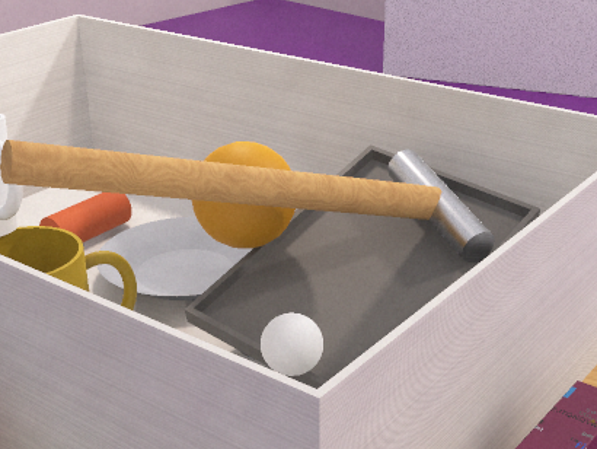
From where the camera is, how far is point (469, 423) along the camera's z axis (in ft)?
1.74

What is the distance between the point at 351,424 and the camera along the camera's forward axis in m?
0.41

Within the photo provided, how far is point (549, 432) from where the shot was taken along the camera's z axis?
52.4 centimetres

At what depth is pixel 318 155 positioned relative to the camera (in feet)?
2.84

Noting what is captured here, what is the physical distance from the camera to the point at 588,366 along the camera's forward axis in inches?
27.35

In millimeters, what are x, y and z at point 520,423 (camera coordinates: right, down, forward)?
(142, 127, 603)

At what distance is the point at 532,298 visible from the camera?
0.56 meters

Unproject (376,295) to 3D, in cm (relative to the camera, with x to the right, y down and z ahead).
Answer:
(5.5, 4.9, 66.7)

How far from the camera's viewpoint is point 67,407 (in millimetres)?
512

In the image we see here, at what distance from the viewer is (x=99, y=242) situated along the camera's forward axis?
89.9 centimetres

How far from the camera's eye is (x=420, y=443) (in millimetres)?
481

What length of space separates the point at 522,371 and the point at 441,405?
0.11m

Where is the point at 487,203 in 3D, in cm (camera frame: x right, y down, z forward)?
(14.3, -1.6, 73.1)
